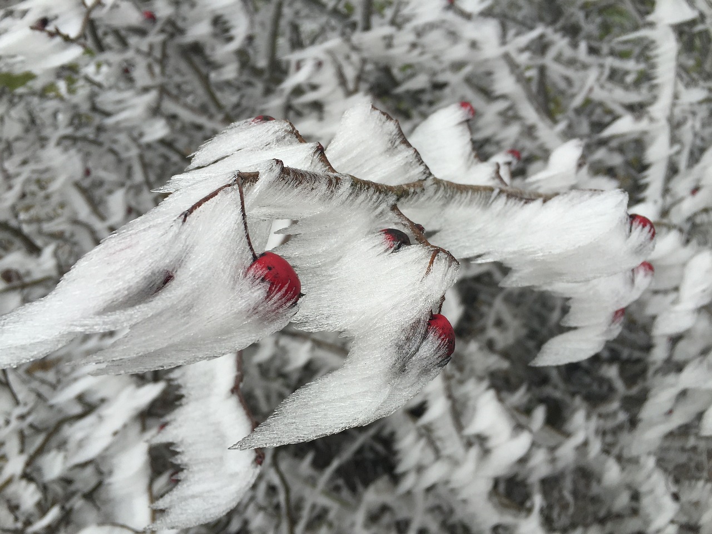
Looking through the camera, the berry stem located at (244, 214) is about 0.17 meters away.
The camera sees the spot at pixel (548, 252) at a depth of 0.23 meters.
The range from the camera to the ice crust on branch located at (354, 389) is 0.19 meters.
